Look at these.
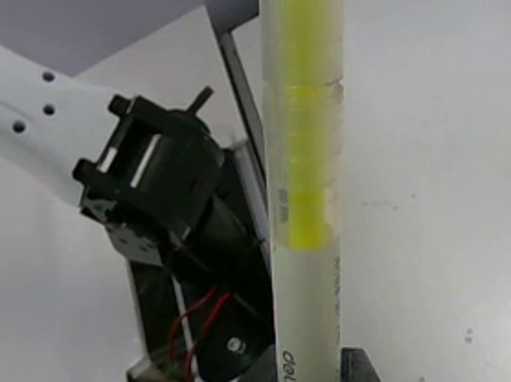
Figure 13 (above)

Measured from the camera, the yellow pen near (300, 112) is 9.5 cm away.
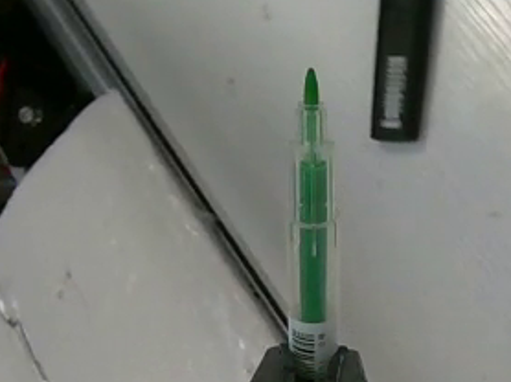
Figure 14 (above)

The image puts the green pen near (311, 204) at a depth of 12.5 cm.
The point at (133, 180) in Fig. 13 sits 43.6 cm from the camera.
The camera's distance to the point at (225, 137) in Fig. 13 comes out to 62.8 cm.
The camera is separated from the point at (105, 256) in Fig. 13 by 62.0 cm.
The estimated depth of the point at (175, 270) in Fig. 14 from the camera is 39.6 cm.
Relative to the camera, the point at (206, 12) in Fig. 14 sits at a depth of 41.4 cm.
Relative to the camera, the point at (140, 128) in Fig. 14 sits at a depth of 42.3 cm.
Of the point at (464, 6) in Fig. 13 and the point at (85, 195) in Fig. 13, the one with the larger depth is the point at (464, 6) in Fig. 13.
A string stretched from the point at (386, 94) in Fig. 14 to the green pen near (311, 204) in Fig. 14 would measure 22.4 cm.
